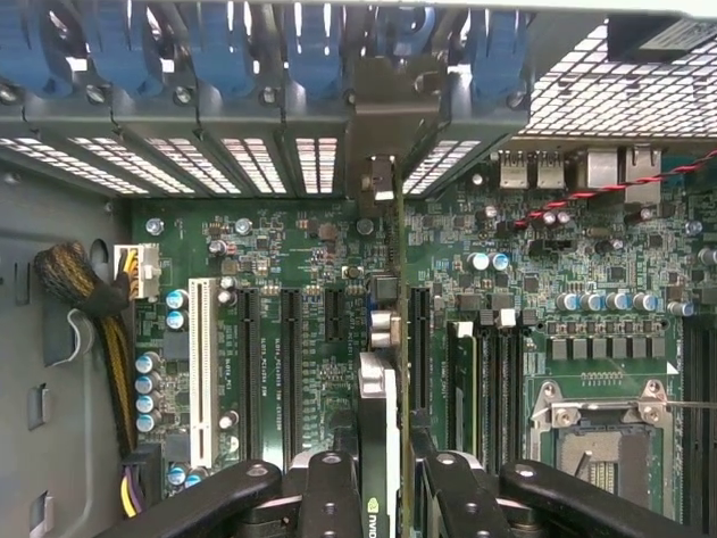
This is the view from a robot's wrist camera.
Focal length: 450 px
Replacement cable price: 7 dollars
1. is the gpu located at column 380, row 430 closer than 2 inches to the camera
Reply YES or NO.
NO
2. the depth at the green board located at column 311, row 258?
approx. 8.6 inches
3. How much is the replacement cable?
7 dollars
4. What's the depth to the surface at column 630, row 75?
approx. 5.3 inches
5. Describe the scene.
An open metal computer case holds a green motherboard with expansion slots, capacitors and an empty-looking processor socket area on the right. A graphics card stands upright near the middle, with black gripper fingers reaching in from the bottom. Bundled cables run down the left side, and a red and black wire crosses the upper right.
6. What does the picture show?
A black gripper reaches toward an upright card inside an open computer with a green motherboard.
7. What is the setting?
Inside an open computer case
